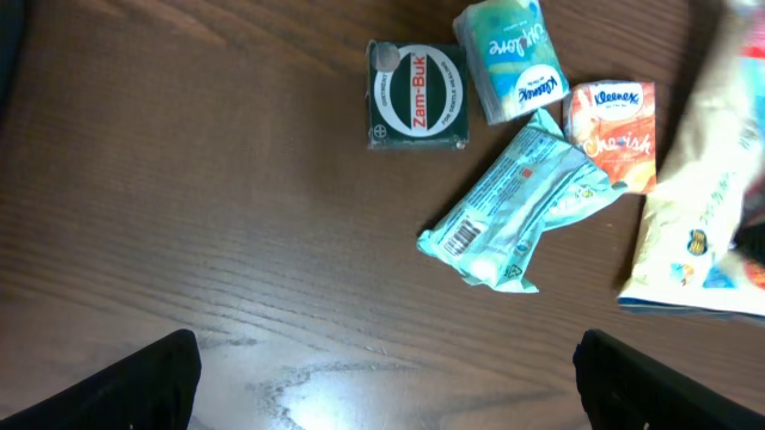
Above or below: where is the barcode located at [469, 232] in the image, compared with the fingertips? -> above
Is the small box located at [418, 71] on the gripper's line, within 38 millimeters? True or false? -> false
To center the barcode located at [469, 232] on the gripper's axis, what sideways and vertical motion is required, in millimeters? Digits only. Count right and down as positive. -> (53, 45)
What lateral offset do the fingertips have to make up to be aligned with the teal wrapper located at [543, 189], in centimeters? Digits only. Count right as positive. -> 9.8
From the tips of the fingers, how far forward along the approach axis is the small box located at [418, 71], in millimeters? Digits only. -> 182
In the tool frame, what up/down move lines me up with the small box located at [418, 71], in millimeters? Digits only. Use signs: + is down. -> -47
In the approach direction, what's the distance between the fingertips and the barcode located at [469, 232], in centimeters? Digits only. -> 14.4
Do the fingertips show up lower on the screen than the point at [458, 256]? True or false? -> true
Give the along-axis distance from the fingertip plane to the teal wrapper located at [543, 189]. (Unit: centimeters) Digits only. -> 15.3
